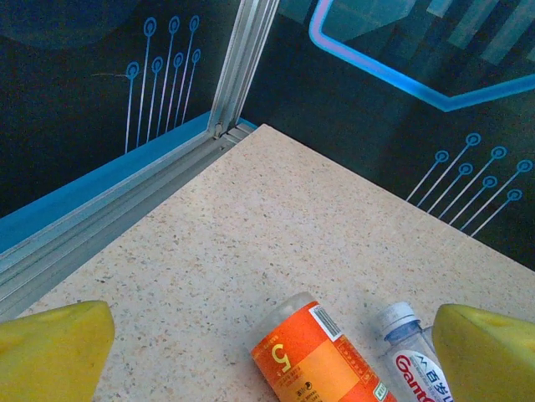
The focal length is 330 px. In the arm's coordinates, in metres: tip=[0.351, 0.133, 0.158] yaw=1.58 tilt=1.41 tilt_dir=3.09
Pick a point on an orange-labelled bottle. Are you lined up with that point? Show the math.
Orange-labelled bottle: pixel (313, 356)
Going straight down, the gripper lands: below the picture
Gap right in the picture ≈ 0.058 m
Gap up in the picture ≈ 0.041 m
Picture right, in the arm's axes = (cos(yaw), sin(yaw)) = (cos(1.58), sin(1.58)) = (-0.009, 1.000)
Picture up, in the arm's axes = (-sin(yaw), cos(yaw)) = (-1.000, -0.009)
Move = gap right × picture right + gap up × picture up = 0.058 × (-0.009, 1.000) + 0.041 × (-1.000, -0.009) = (-0.042, 0.058) m
Target = tip + move = (0.351, 0.133) + (-0.042, 0.058) = (0.309, 0.191) m
Length of the move = √((-0.042)² + 0.058²) = 0.072 m
Lined up (within 0.02 m)? 0.072 ≥ 0.02, so no
